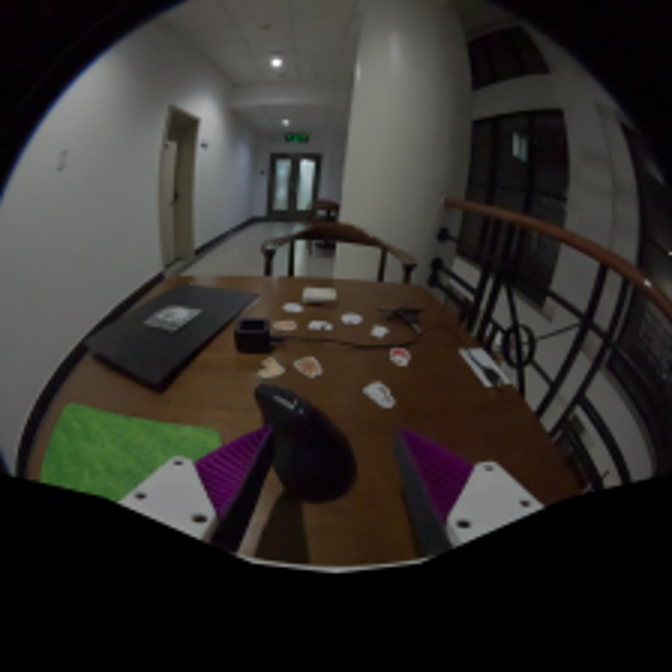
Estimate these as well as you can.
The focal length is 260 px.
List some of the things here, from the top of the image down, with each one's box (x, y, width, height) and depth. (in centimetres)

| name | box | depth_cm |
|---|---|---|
| wooden chair | [261, 222, 156, 63] | 121.7 |
| black laptop | [84, 285, 174, 105] | 32.2 |
| white box | [303, 288, 33, 15] | 51.0 |
| sticker | [144, 306, 57, 27] | 38.5 |
| small black box | [234, 318, 39, 36] | 34.9 |
| sticker | [390, 348, 21, 18] | 39.0 |
| sticker | [294, 357, 30, 21] | 34.5 |
| sticker | [258, 357, 27, 21] | 33.1 |
| sticker | [363, 381, 33, 27] | 31.3 |

